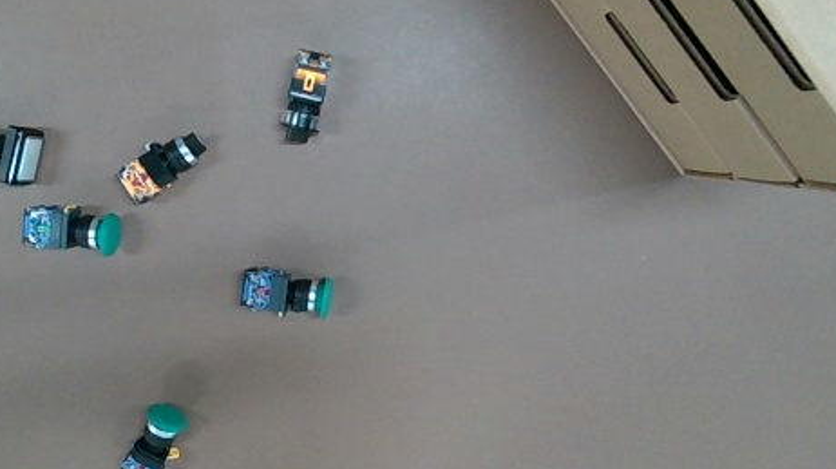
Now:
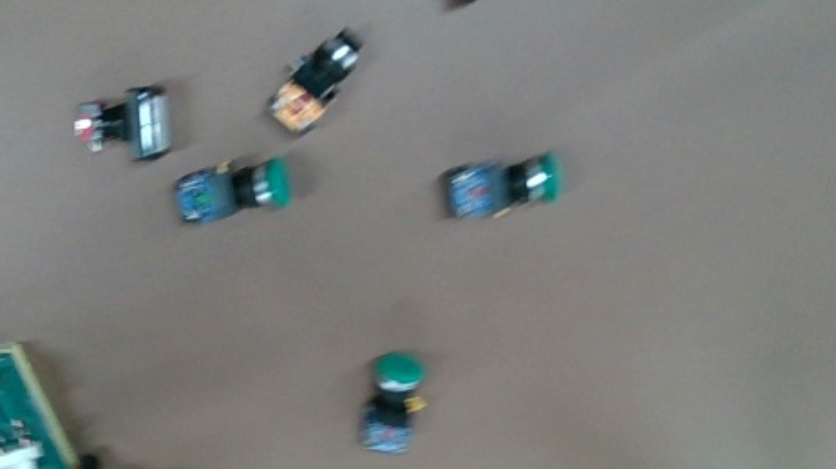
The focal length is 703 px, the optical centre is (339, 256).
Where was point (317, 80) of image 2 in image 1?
[161, 165]
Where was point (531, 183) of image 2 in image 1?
[309, 298]
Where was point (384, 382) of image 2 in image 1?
[150, 426]
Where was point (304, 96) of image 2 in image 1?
[144, 174]
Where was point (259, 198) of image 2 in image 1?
[90, 242]
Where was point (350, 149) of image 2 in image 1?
[177, 226]
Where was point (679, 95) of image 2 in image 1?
[448, 265]
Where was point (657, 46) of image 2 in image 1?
[439, 221]
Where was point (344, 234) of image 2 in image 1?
[154, 292]
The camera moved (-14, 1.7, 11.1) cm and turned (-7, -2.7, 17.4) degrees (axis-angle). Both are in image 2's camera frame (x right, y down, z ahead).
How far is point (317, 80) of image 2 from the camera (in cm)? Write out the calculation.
In image 1: (161, 165)
Lens distortion: small
Without the rotation = (161, 165) rotated by (7, 2.7, -17.4) degrees = (160, 132)
Disparity in x = 160 - 317 = -157 px
Pixels from centre = 160 - 339 = -179 px
Depth = (focal length * move right - pixels from centre * move ahead) / disparity = (703 * (-14) - (-179) * 11.1) / (-157) = (-9842 - (-1986.9)) / (-157) = -7855.1 / (-157) = 50.0 cm
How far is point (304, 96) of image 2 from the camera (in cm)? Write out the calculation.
In image 1: (144, 174)
Lens distortion: small
Without the rotation = (144, 174) rotated by (7, 2.7, -17.4) degrees = (147, 146)
Disparity in x = 147 - 304 = -157 px
Pixels from centre = 147 - 339 = -192 px
Depth = (focal length * move right - pixels from centre * move ahead) / disparity = (703 * (-14) - (-192) * 11.1) / (-157) = (-9842 - (-2131.2)) / (-157) = -7710.8 / (-157) = 49.1 cm
